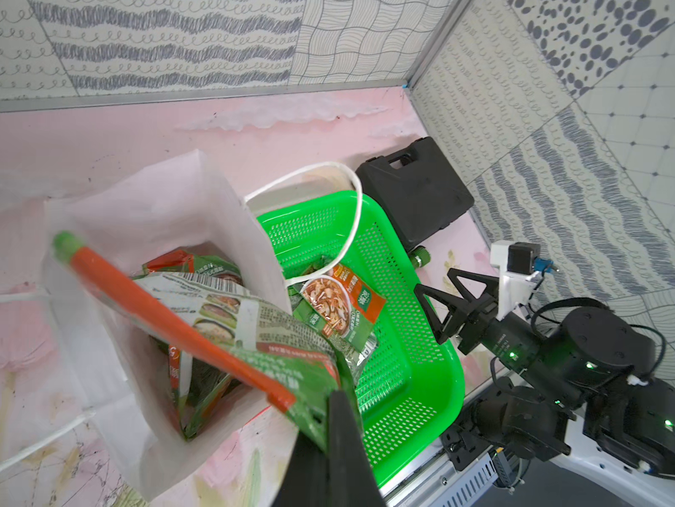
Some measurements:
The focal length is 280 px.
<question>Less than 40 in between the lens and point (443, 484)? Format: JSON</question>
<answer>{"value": true}</answer>
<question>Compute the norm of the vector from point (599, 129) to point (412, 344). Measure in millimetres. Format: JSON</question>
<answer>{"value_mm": 507}</answer>
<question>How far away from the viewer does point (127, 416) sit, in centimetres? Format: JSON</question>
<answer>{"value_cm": 19.2}</answer>
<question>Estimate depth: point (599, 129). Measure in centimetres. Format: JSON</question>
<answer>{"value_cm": 53.7}</answer>
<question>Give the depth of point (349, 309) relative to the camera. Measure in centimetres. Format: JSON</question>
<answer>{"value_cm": 49.2}</answer>
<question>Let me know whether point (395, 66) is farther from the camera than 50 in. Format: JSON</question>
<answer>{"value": false}</answer>
